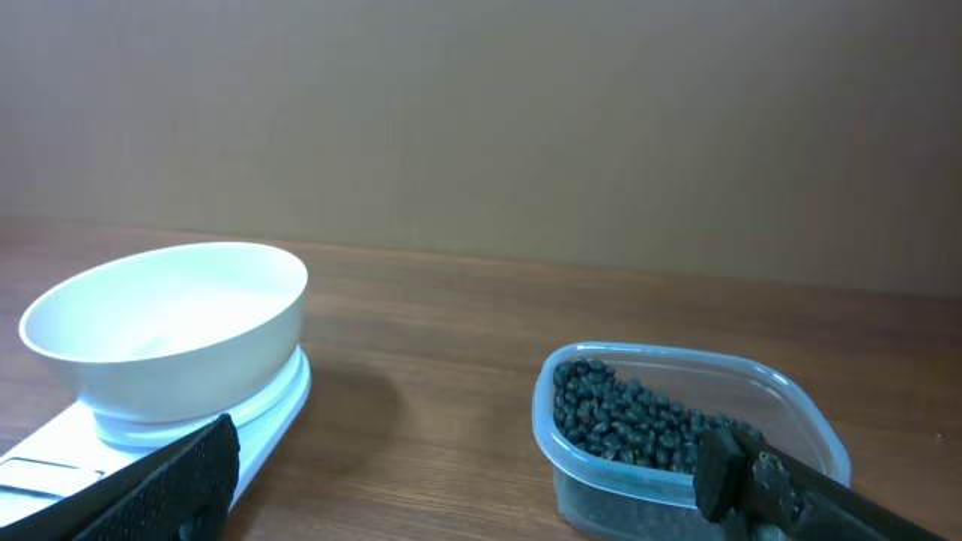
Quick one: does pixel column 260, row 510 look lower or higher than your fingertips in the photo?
In the photo, pixel column 260, row 510 appears lower than the fingertips.
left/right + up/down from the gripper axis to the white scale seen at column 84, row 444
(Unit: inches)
In the gripper frame, pointing the fingers straight at the white scale seen at column 84, row 444 calls for a shift of 9.8 in left and 6.2 in down.
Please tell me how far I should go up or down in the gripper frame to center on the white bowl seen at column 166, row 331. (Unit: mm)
The up/down move of the end effector in its own frame that lines it up with the white bowl seen at column 166, row 331 is 132 mm down.
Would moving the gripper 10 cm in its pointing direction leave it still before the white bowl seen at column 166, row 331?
Yes
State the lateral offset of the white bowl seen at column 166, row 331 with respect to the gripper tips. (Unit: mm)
About 246 mm left, I think.
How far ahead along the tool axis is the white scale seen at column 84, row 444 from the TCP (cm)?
Still 15.9 cm.
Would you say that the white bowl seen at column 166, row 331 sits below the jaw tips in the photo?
No.
